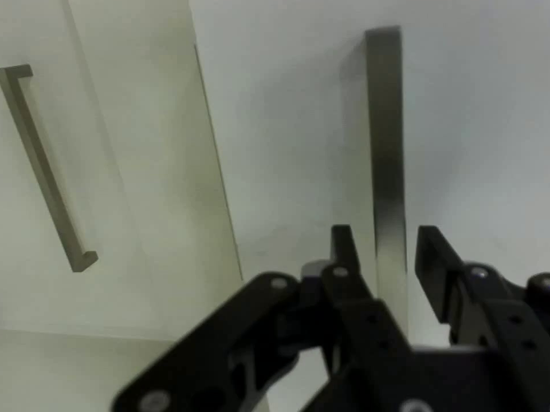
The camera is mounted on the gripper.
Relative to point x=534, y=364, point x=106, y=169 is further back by 43.1 cm.
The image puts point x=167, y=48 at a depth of 42.7 cm.
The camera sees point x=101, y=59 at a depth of 45.8 cm.
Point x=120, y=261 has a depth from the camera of 55.9 cm.
